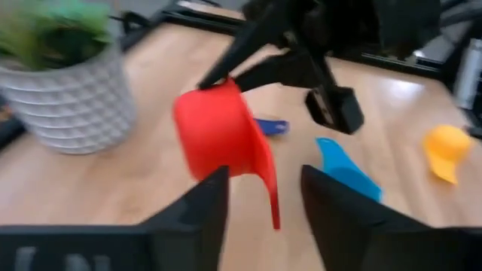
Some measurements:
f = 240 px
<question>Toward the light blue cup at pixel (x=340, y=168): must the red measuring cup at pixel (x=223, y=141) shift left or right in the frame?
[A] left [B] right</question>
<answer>B</answer>
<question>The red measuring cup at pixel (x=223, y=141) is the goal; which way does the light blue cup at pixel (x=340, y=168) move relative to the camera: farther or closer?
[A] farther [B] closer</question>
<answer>B</answer>
